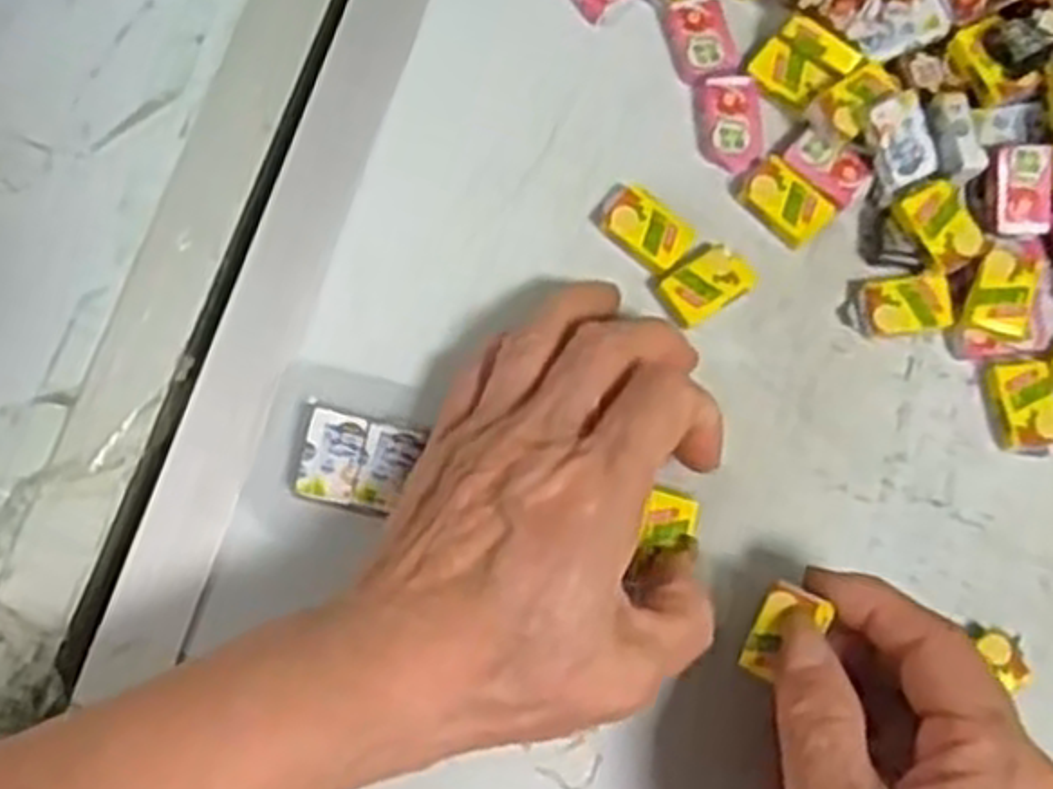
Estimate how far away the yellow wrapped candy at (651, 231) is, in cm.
38.6
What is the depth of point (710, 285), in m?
0.38
